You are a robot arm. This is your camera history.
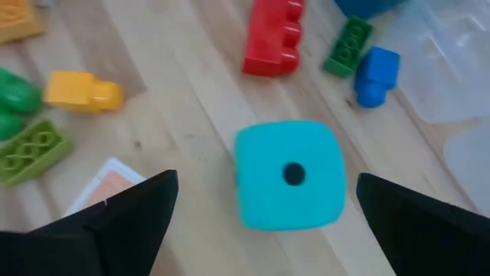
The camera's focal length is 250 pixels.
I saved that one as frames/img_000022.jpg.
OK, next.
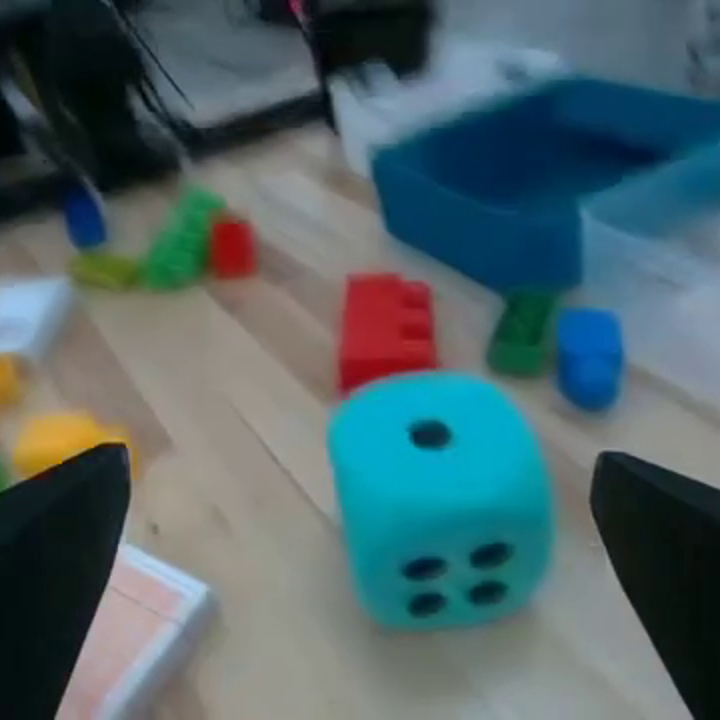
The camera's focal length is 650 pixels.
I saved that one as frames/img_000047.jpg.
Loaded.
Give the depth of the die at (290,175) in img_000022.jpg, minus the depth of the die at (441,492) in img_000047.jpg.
-58 mm.
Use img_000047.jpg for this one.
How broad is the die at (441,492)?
79 mm.
